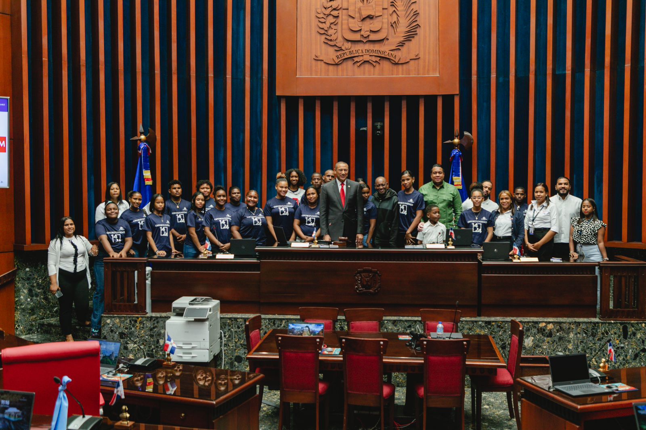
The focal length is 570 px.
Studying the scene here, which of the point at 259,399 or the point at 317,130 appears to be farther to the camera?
the point at 317,130

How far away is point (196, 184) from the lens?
26.9 ft

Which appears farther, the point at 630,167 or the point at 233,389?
the point at 630,167

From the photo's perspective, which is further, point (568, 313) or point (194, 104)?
point (194, 104)

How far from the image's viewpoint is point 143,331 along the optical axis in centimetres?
586

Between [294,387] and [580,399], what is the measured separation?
79.7 inches

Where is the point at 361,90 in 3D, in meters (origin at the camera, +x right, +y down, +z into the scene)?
(0.59, -1.93, 8.84)

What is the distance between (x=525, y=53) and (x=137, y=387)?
7448 mm

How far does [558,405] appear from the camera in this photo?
3.43 meters

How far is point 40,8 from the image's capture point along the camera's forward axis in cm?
740

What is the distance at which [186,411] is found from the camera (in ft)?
11.2

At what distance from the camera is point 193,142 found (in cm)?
869

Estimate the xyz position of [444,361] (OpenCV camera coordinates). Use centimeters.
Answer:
(89, 107, 416)

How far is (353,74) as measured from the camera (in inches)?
350

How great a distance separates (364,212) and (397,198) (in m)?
0.43

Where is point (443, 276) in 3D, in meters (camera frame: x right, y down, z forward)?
(1.21, 0.62, 5.75)

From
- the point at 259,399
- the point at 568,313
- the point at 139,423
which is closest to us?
the point at 139,423

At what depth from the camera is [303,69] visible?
8914 mm

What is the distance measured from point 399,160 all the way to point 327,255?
379 cm

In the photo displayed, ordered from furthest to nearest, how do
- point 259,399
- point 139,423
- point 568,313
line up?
point 568,313
point 259,399
point 139,423

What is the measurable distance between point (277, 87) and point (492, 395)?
18.4 ft

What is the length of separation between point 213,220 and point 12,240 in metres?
2.63

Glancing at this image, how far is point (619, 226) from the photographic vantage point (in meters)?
7.93
